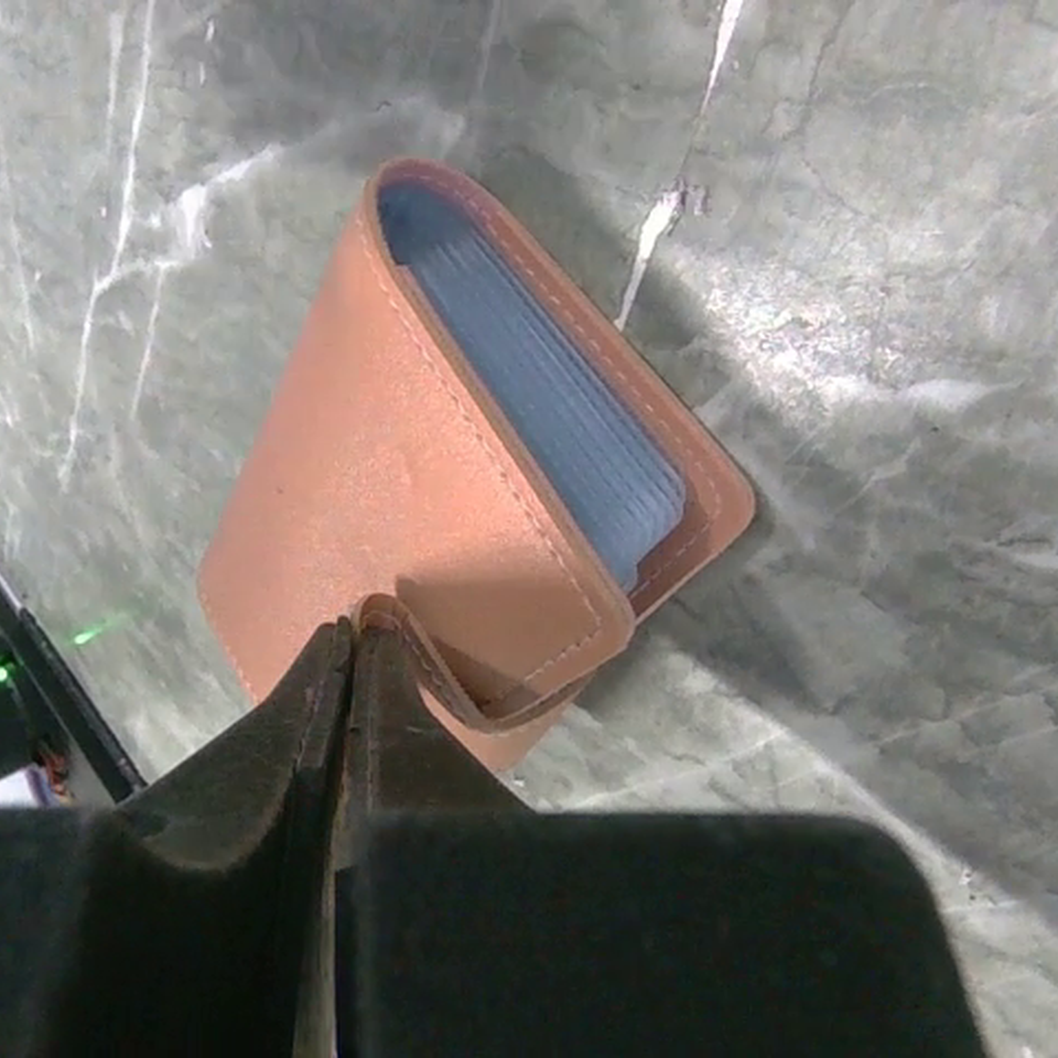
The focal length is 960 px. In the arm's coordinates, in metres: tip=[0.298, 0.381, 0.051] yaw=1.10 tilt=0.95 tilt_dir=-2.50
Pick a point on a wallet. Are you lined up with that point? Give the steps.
Wallet: pixel (391, 508)
Spot straight below the gripper: (520, 569)
Gap right in the image ≈ -0.002 m
Gap up in the image ≈ 0.020 m
Image right, in the arm's axes = (cos(yaw), sin(yaw)) = (cos(1.10), sin(1.10)) = (0.454, 0.891)
Image up, in the arm's axes = (-sin(yaw), cos(yaw)) = (-0.891, 0.454)
Move = gap right × image right + gap up × image up = -0.002 × (0.454, 0.891) + 0.020 × (-0.891, 0.454) = (-0.019, 0.007) m
Goal = tip + move = (0.298, 0.381) + (-0.019, 0.007) = (0.279, 0.388) m
Distance to move = √((-0.019)² + 0.007²) = 0.02025 m
Lined up (within 0.02 m)? 0.02025 ≥ 0.02, so no
